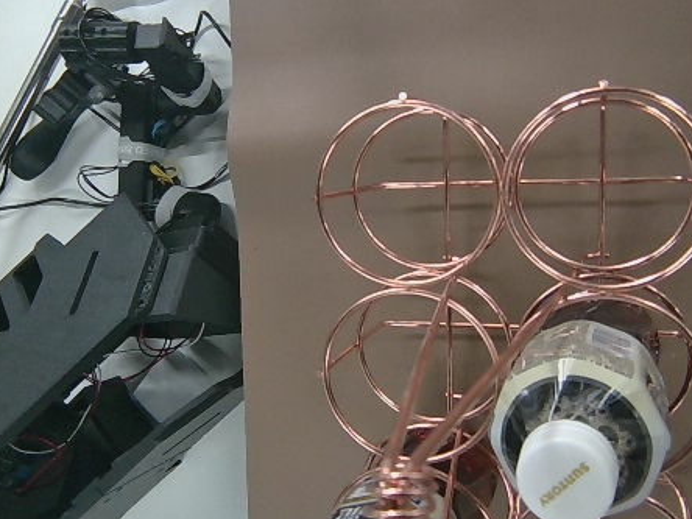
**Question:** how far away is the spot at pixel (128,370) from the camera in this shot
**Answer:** ~65.3 cm

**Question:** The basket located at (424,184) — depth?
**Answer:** ~46.3 cm

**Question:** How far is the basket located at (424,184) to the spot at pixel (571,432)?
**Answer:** ~22.9 cm

